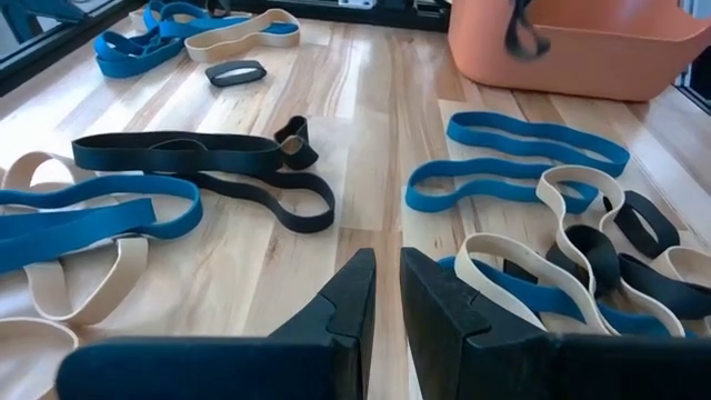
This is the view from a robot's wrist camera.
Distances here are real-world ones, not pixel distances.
Input: Tell me how far it is between point (166, 45) and point (372, 106).
Output: 25.3 cm
Input: How far away from the viewer does point (411, 210) sit?
Output: 26.3 cm
Input: dist point (501, 116) to point (82, 280)?
Output: 35.1 cm
Input: Is it more than 20 cm from the camera to point (501, 116)? Answer yes or no.
Output: yes
Input: Depth of point (616, 298) from the viewer?
Output: 20.4 cm
Input: Depth reading at point (166, 45)?
Output: 40.9 cm
Input: Depth reading at point (82, 280)?
Output: 20.0 cm
